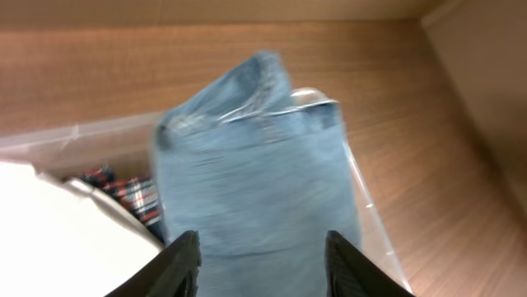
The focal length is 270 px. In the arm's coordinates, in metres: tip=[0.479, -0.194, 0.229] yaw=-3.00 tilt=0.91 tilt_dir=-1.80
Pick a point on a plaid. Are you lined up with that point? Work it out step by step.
Plaid: pixel (132, 194)
Going straight down, the gripper lands at: (170, 249)
Gap right in the image ≈ -0.046 m
Gap up in the image ≈ 0.043 m
Image right, in the arm's axes = (cos(yaw), sin(yaw)) = (cos(-3.00), sin(-3.00)) = (-0.990, -0.141)
Image up, in the arm's axes = (-sin(yaw), cos(yaw)) = (0.141, -0.990)
Move = gap right × image right + gap up × image up = -0.046 × (-0.990, -0.141) + 0.043 × (0.141, -0.990) = (0.052, -0.036) m
Target = tip + move = (0.479, -0.194) + (0.052, -0.036) = (0.531, -0.230) m
Distance to move = √(0.052² + (-0.036)²) = 0.063 m
Lined up (within 0.02 m)? 0.063 ≥ 0.02, so no
